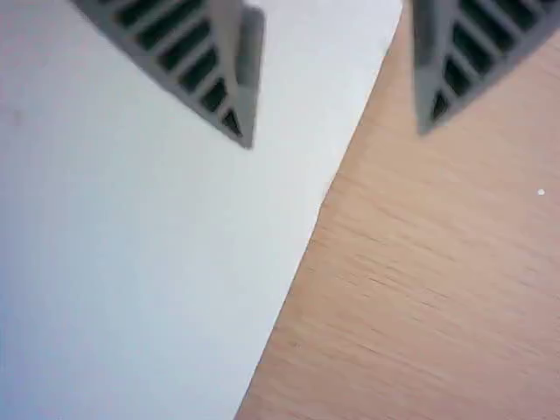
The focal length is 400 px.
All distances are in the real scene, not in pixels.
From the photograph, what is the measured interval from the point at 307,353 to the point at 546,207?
165 millimetres

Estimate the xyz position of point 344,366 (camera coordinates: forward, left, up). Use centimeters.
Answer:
(25.1, -4.6, -10.1)

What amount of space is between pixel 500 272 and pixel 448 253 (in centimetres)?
3.1

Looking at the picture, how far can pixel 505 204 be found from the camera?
230 mm

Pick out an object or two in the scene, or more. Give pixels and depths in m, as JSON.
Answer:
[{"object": "bare worktop", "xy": [437, 306], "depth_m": 0.241}]

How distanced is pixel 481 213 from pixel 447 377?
0.102 m

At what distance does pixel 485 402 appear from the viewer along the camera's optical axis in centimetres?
24.3

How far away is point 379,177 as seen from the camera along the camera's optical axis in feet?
0.777

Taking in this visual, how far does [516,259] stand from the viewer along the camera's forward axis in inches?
9.15

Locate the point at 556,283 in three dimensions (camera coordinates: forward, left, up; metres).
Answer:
(0.232, -0.167, -0.045)

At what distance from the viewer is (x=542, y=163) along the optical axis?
0.226 m

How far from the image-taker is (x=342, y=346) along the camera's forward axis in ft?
0.820

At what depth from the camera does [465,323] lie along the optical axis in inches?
9.44

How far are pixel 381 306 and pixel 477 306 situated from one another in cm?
5.5

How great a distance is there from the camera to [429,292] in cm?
24.0
